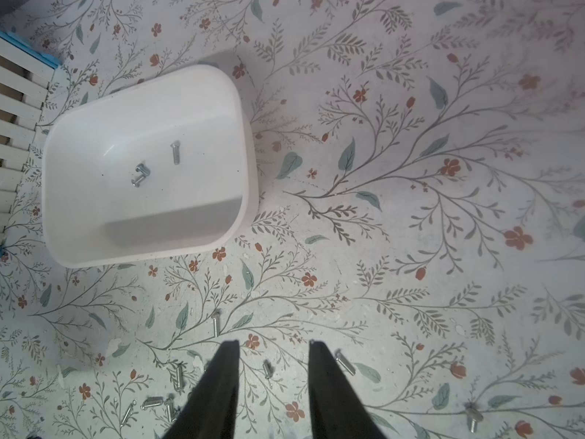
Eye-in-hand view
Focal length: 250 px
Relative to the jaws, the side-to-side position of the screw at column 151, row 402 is 0.144 m to the left.
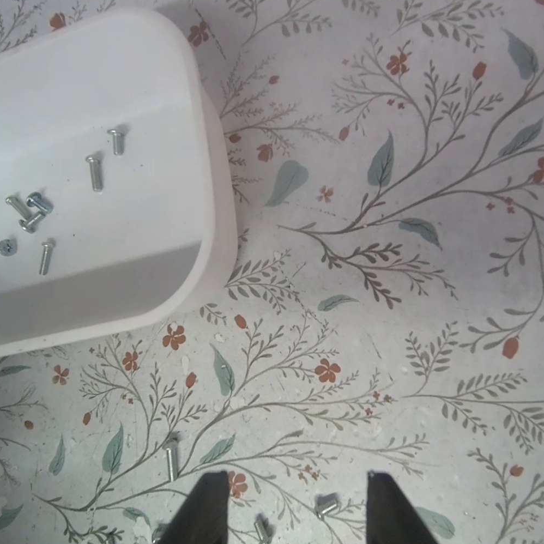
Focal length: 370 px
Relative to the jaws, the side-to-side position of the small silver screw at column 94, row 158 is 0.147 m to the left.
